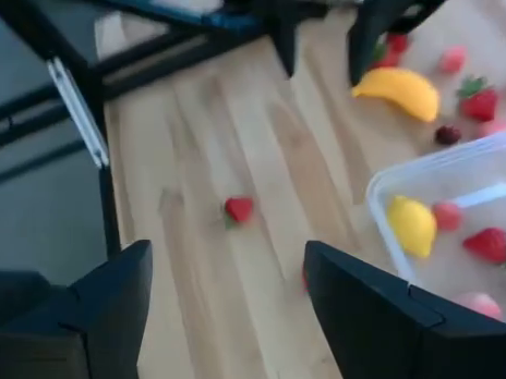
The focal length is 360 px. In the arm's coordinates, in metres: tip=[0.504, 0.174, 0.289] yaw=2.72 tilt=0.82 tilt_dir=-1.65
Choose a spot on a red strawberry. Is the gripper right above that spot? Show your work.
Red strawberry: at (488, 244)
Spot straight below the gripper: (312, 320)
Offset right in the image ≈ 0.164 m
Offset up in the image ≈ 0.060 m
Image right, in the arm's axes = (cos(yaw), sin(yaw)) = (cos(2.72), sin(2.72)) = (-0.912, 0.409)
Image up, in the arm's axes = (-sin(yaw), cos(yaw)) = (-0.409, -0.912)
Move = offset right × image right + offset up × image up = 0.164 × (-0.912, 0.409) + 0.060 × (-0.409, -0.912) = (-0.174, 0.012) m
Target = tip + move = (0.504, 0.174) + (-0.174, 0.012) = (0.330, 0.186) m
Distance to move = √((-0.174)² + 0.012²) = 0.174 m
Lined up (within 0.02 m)? 0.174 ≥ 0.02, so no
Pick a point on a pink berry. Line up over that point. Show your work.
Pink berry: at (447, 210)
Spot straight below the gripper: (312, 320)
Offset right in the image ≈ 0.141 m
Offset up in the image ≈ 0.097 m
Image right, in the arm's axes = (cos(yaw), sin(yaw)) = (cos(2.72), sin(2.72)) = (-0.912, 0.409)
Image up, in the arm's axes = (-sin(yaw), cos(yaw)) = (-0.409, -0.912)
Move = offset right × image right + offset up × image up = 0.141 × (-0.912, 0.409) + 0.097 × (-0.409, -0.912) = (-0.168, -0.031) m
Target = tip + move = (0.504, 0.174) + (-0.168, -0.031) = (0.336, 0.143) m
Distance to move = √((-0.168)² + (-0.031)²) = 0.171 m
Lined up before moving (within 0.02 m)? 0.171 ≥ 0.02, so no
